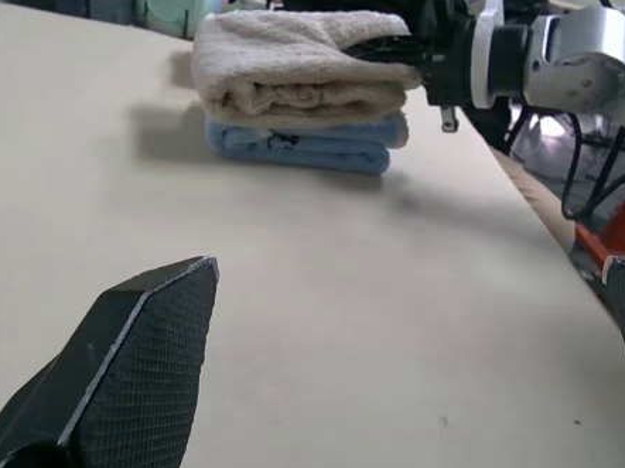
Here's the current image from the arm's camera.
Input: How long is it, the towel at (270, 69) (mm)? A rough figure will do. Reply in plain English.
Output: Approximately 154 millimetres.
